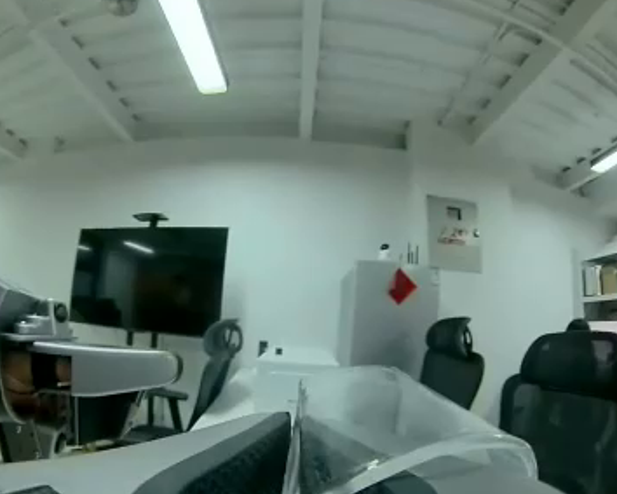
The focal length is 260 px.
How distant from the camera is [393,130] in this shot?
346.8 cm

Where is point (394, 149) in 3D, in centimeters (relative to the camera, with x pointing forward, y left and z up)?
(339.0, -114.4, 130.6)

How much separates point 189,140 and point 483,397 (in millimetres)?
4632

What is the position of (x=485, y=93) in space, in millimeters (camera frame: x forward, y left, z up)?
(2625, -2053, 1821)

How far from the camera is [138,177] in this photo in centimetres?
287.2

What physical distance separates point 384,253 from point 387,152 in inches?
69.31

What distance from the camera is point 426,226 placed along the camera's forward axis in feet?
9.164

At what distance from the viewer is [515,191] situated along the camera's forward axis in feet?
10.349

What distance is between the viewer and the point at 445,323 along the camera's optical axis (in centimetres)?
145.1

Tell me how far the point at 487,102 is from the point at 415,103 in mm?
879

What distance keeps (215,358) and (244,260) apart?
5.268 feet

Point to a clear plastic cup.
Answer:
(438, 432)

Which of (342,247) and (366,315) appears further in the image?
(342,247)

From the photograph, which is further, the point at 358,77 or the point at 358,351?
the point at 358,77

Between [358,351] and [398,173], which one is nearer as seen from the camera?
[358,351]

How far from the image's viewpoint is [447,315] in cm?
254.5

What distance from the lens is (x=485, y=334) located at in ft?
8.322

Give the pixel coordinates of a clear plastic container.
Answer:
[412, 409]

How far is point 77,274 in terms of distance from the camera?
6.433ft
